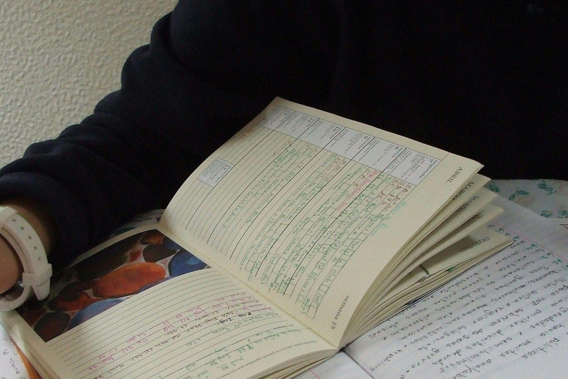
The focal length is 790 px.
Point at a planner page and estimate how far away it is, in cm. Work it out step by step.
Pixel: (157, 334)
Edge pixels: (8, 328), (331, 346)
Span in pixels = √((331 - 8)² + (346 - 328)²) = 324 px
Physical span ≈ 14.4 cm
Depth = focal length × physical span / span in pixels = 790 × 14.4 / 324 = 35.1 cm
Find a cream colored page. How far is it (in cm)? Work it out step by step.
Pixel: (313, 208)
Edge pixels: (168, 229), (467, 183)
Span in pixels = √((467 - 168)² + (229 - 183)²) = 303 px
Physical span ≈ 14.7 cm
Depth = focal length × physical span / span in pixels = 790 × 14.7 / 303 = 38.3 cm
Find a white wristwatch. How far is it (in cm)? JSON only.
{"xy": [23, 249], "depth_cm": 38.8}
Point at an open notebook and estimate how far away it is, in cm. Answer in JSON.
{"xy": [251, 275], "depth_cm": 38.5}
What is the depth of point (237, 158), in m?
0.438
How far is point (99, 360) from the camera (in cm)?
34.7
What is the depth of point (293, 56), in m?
0.465
